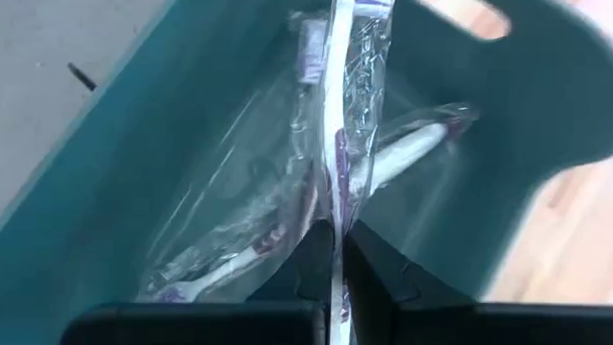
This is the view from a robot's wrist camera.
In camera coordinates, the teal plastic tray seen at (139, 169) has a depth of 12.0cm.
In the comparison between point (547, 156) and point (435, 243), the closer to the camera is point (547, 156).
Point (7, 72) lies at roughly 17.2cm from the camera.
